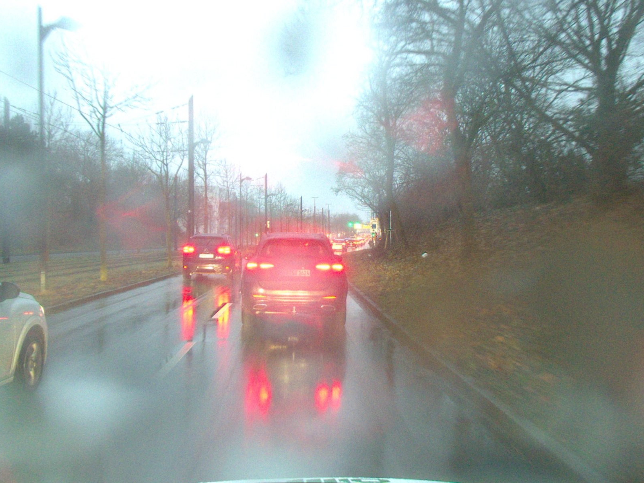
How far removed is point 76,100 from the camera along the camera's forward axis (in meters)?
18.8

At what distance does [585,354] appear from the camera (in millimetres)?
6775

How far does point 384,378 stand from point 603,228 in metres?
4.54

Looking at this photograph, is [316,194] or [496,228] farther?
[496,228]

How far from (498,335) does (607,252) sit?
9.05 ft

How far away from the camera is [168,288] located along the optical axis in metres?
22.4

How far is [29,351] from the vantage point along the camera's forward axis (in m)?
5.58

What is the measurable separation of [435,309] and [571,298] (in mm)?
3177

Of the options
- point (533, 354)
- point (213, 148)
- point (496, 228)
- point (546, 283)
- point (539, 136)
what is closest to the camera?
point (533, 354)

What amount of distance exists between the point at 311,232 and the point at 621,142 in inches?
260

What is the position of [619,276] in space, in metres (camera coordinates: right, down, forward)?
(3.89, 0.43, 8.61)

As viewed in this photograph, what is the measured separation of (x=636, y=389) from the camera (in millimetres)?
5326

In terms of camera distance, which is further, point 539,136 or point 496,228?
point 539,136

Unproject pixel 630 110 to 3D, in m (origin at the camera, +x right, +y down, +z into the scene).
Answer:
(6.01, -2.44, 12.80)

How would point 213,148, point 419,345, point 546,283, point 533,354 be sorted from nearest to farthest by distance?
1. point 533,354
2. point 419,345
3. point 546,283
4. point 213,148

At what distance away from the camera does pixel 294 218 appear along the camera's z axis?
1048 cm

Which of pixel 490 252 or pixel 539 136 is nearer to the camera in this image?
pixel 490 252

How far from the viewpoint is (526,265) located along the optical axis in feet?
39.1

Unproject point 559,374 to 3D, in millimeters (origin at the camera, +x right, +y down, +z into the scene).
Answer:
(2216, 1181, 6135)

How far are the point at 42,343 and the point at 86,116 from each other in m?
15.2

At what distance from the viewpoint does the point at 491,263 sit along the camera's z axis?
13.5 metres

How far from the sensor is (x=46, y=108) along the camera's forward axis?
129ft

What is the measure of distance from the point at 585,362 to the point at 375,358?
172 inches
